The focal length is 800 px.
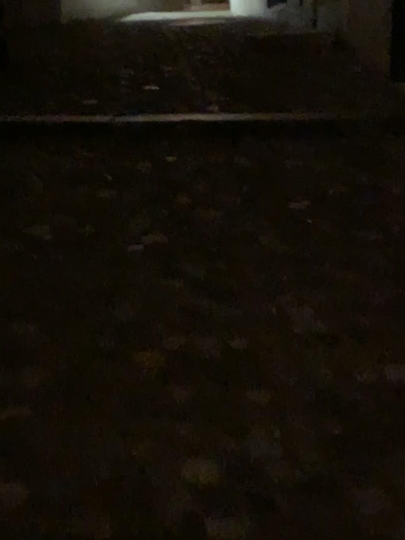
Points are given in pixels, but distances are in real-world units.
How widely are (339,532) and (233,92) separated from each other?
3.56 m

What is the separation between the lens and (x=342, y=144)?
12.9ft

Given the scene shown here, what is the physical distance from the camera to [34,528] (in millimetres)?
1670

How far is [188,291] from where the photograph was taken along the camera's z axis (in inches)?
102

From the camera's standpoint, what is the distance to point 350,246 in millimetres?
2877

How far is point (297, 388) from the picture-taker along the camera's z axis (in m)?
2.13

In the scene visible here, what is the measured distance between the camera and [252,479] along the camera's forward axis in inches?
71.7

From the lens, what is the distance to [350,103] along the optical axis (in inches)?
180

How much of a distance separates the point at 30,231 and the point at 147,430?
4.20 feet

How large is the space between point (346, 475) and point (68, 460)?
64 centimetres

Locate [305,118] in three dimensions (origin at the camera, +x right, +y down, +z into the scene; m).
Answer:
(0.55, -0.82, 4.32)

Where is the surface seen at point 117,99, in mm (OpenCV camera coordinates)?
(-505, -1007, 4704)

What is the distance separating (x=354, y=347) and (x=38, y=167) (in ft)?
6.42

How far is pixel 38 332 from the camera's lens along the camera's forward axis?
2.35 m

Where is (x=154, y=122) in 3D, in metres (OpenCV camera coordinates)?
(-0.26, -0.80, 4.31)

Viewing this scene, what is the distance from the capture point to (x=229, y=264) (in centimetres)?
277
